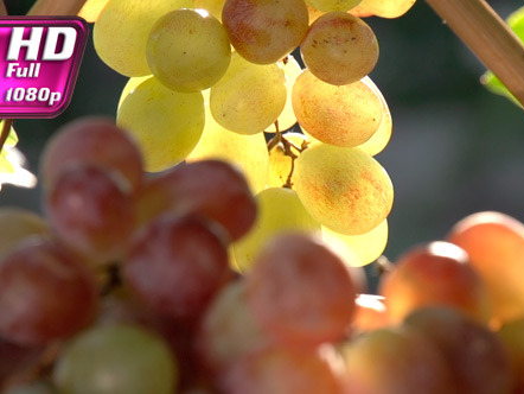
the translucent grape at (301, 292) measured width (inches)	0.7
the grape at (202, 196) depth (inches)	11.1
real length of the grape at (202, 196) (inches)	0.9
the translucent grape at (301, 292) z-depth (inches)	9.9
